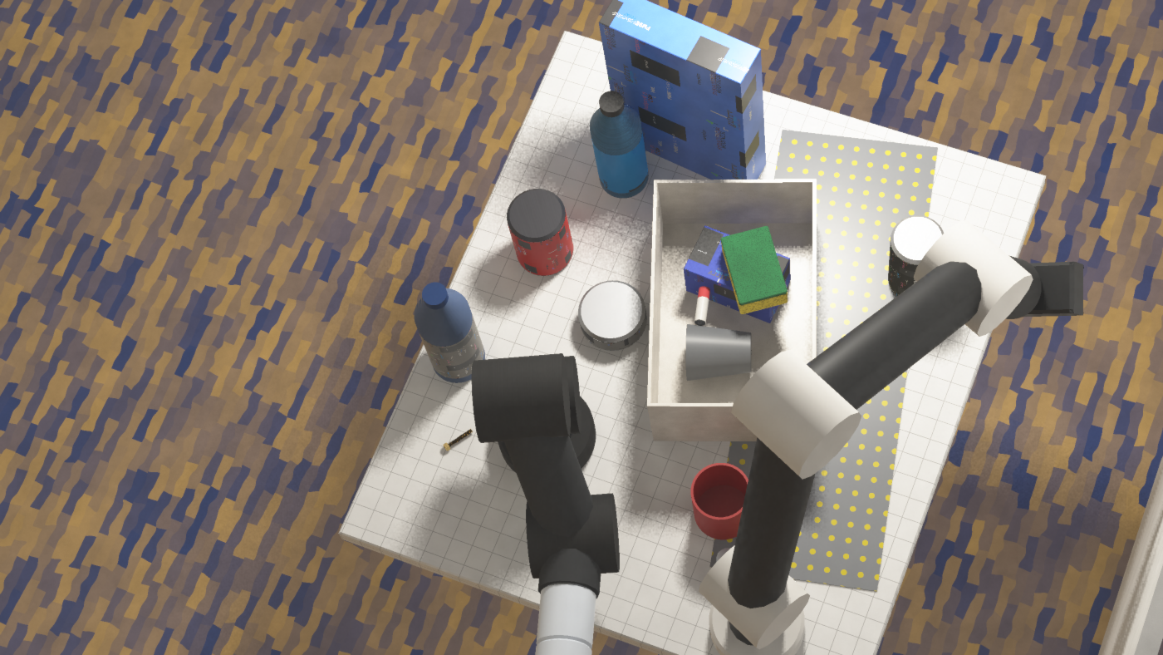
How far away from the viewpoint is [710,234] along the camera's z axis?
2920mm

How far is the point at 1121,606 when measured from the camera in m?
3.20

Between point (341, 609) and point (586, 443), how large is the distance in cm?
101.2

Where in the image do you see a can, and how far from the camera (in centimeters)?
(540, 232), 290.2 centimeters

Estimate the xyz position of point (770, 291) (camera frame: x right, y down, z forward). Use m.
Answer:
(0.230, -0.044, 2.844)

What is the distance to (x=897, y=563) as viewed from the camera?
280.7 cm

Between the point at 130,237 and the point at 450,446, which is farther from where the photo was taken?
the point at 130,237

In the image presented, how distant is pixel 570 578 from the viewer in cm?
266.4

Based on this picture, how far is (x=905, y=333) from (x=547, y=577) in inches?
21.74

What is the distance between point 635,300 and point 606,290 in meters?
0.04

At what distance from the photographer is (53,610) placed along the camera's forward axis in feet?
12.45

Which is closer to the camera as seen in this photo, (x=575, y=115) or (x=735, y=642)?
(x=735, y=642)

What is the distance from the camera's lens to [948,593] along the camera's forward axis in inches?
144.29

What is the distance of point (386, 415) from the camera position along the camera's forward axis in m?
3.87

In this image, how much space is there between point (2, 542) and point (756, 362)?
152.5cm

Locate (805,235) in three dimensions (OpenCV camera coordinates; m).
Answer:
(0.285, -0.117, 2.982)

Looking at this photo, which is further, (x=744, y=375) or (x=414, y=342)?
(x=414, y=342)

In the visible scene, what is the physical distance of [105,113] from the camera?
4149mm
